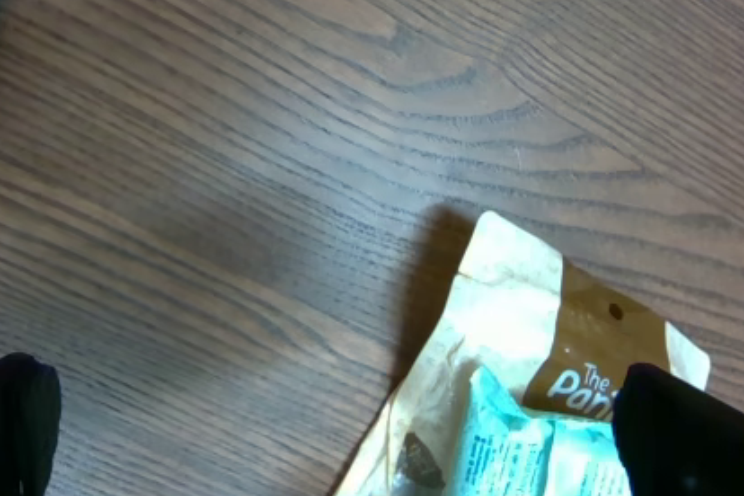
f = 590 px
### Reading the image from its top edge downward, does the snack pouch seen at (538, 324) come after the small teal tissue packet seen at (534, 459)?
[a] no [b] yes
[a]

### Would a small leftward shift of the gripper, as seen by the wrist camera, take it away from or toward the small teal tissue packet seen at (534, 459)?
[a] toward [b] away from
[b]

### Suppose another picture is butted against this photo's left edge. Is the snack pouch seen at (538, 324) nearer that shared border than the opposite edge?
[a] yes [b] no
[b]

